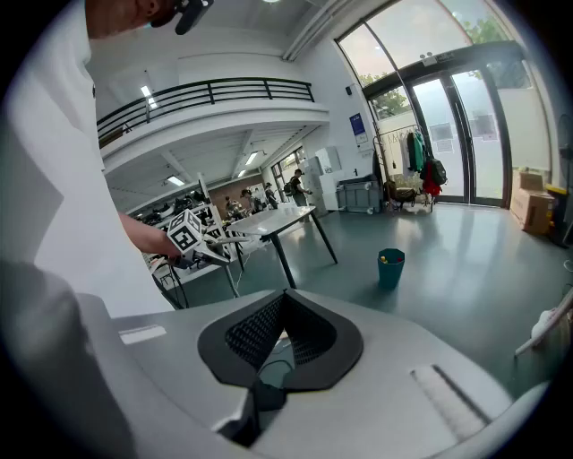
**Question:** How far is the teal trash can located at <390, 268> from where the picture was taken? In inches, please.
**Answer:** 32.1 inches

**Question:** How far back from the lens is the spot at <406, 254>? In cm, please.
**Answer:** 116.1 centimeters

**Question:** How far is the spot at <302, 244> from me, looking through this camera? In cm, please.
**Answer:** 222.2 centimeters

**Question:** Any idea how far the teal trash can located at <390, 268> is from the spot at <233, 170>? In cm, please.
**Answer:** 529.4 centimeters

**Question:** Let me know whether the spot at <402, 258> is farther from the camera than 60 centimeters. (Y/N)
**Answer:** Y

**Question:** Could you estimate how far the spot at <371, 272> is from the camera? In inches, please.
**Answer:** 45.1 inches

